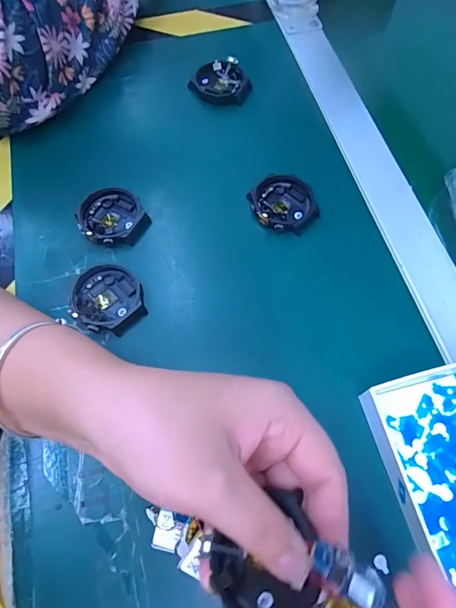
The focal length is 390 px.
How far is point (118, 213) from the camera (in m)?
0.30
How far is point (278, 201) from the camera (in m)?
0.31
